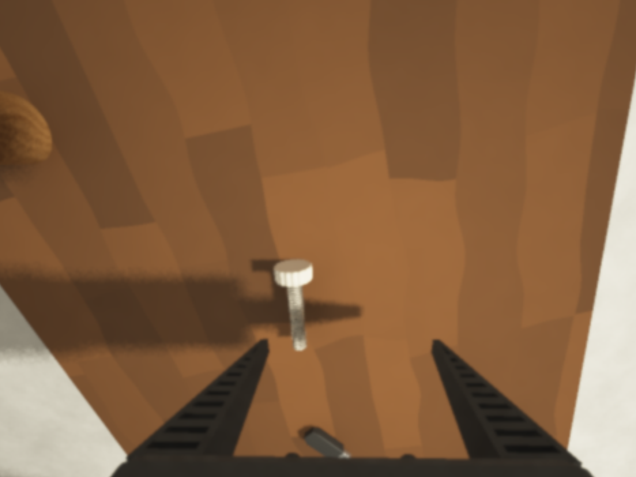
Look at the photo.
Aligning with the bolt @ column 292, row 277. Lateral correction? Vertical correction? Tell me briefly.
3.6cm to the left and 3.7cm up, then it's aligned.
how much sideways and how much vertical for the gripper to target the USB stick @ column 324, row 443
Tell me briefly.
The offset is 2.2cm to the left and 13.6cm down.
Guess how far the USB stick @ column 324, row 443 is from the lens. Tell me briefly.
It's 23.9cm away.
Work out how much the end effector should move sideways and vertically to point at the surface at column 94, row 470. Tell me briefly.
Move the gripper 26.5cm to the left and 19.8cm down.
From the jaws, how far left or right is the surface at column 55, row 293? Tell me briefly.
That's 21.9cm to the left.
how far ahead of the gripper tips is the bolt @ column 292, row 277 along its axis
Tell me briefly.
I'd say 1.6cm.
